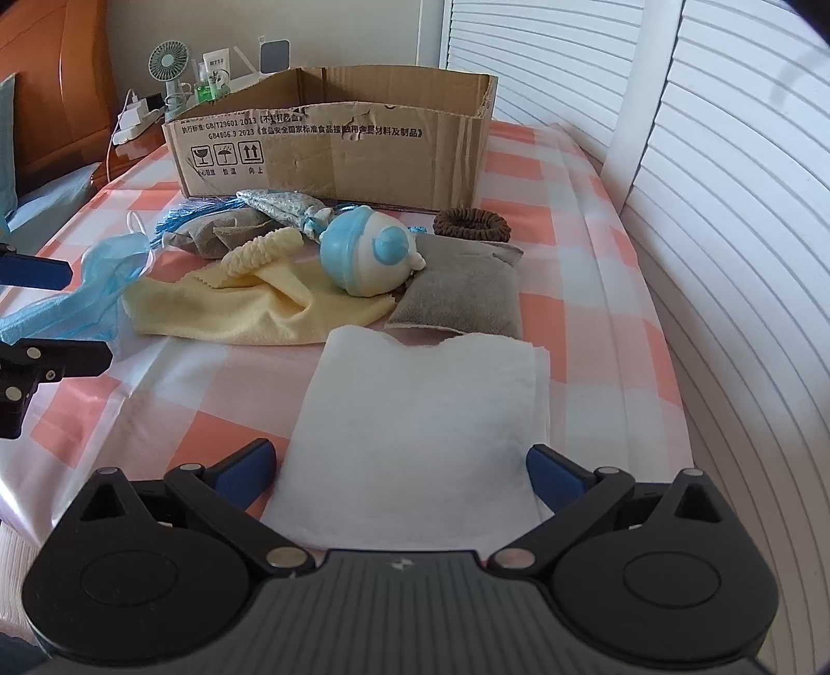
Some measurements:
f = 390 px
Prompt: Depth to the flat white cloth near (420, 417), please. I need it in centimeters.
Response: 15.2 centimetres

Prompt: Edge to edge, how wide is the blue-and-white round toy near (364, 253), in centimeters?
Response: 4.8 centimetres

Prompt: Next: the brown scrunchie near (471, 224) or the blue-and-white round toy near (364, 253), which is closer to the camera?
Response: the blue-and-white round toy

